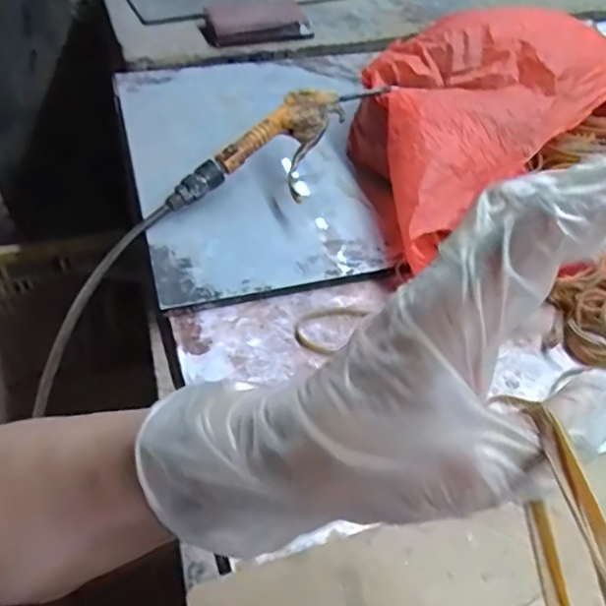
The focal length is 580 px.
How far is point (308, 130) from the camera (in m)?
0.532
